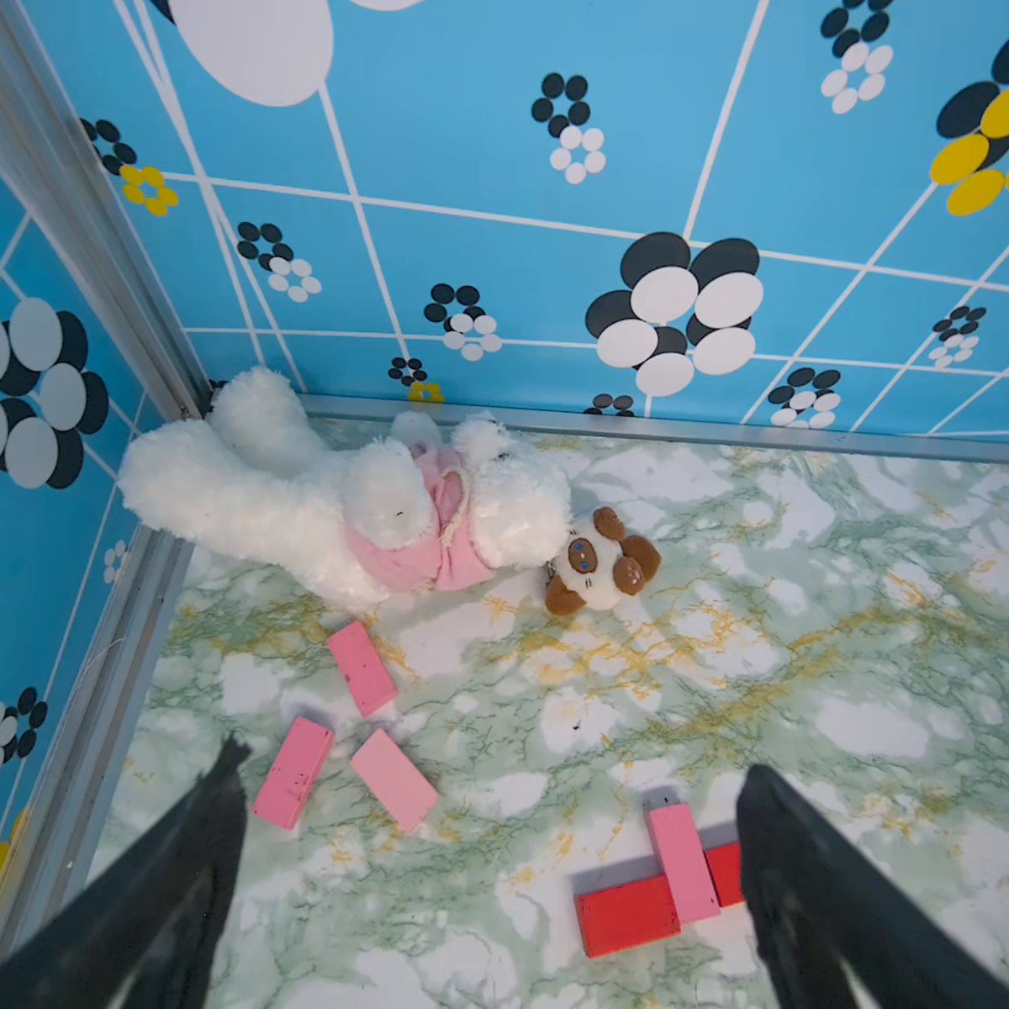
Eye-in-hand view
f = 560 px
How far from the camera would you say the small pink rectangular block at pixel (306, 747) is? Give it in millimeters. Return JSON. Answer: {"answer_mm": 391}
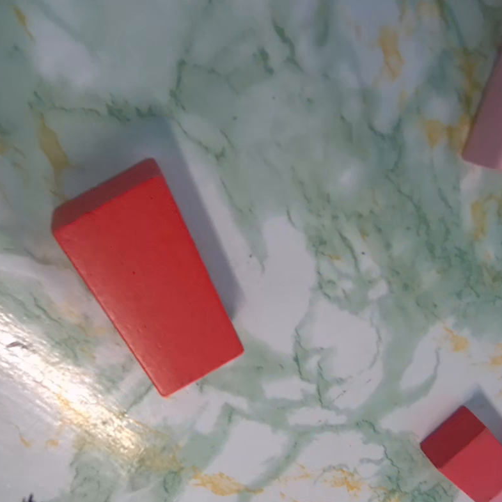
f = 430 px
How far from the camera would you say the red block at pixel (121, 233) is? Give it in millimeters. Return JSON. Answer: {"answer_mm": 106}
